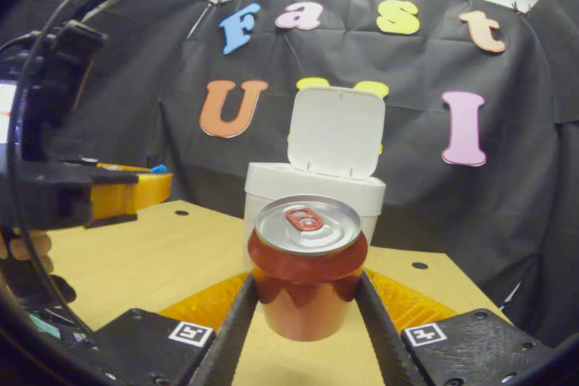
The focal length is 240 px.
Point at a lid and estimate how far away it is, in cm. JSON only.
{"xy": [336, 126], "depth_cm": 47.4}
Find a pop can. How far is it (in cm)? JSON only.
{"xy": [306, 248], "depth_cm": 10.0}
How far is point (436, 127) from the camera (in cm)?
72.7
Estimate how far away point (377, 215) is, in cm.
30.7
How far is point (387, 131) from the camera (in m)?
0.787
